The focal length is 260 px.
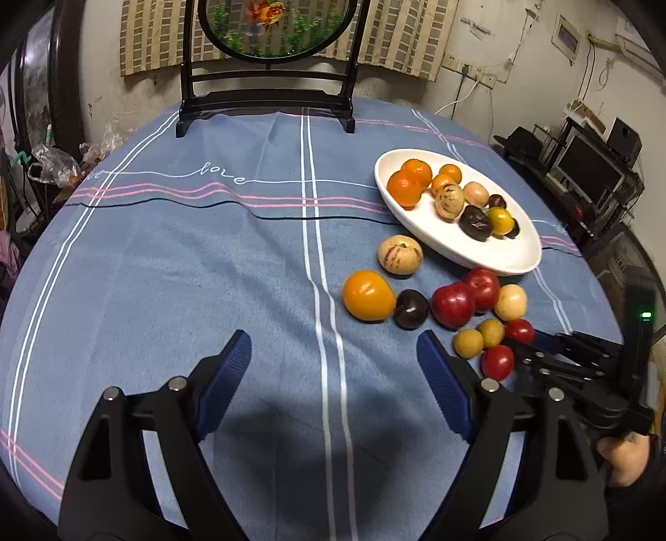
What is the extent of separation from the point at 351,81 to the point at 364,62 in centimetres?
59.6

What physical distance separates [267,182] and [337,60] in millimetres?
951

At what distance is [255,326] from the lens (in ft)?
0.59

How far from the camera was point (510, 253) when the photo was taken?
28.0 centimetres

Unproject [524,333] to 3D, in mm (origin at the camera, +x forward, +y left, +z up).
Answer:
(178, -174, -63)

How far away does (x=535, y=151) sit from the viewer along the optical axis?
0.89 meters

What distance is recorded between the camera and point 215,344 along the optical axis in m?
0.16

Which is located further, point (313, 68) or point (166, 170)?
point (313, 68)

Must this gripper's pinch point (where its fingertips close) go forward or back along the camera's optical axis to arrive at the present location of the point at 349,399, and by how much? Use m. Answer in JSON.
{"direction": "forward", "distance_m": 0.024}

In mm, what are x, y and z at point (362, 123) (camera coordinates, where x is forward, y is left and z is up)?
(490, -65, 304)

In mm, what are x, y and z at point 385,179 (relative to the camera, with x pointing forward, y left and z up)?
(299, -65, 104)

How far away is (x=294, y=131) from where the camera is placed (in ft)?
1.35

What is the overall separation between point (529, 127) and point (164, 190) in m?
1.72

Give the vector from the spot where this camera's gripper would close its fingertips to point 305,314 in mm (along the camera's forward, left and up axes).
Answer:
(55, 20, -2)

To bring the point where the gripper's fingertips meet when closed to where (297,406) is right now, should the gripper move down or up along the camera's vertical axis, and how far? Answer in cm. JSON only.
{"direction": "down", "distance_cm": 5.7}

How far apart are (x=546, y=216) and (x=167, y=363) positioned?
0.62m

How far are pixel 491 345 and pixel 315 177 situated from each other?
0.904ft

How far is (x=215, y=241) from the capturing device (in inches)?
8.45

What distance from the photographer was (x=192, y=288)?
0.619ft

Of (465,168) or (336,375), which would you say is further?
(465,168)

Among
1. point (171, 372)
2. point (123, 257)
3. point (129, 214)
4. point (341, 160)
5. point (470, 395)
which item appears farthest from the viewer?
point (341, 160)

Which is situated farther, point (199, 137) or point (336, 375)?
point (199, 137)

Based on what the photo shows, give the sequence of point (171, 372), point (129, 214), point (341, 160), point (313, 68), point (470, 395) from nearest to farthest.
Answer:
point (470, 395), point (171, 372), point (129, 214), point (341, 160), point (313, 68)

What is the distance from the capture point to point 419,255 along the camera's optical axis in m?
0.22

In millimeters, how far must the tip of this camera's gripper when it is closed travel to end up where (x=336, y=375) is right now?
54

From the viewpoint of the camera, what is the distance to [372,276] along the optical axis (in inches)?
7.40

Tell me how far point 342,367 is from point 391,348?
4.1cm
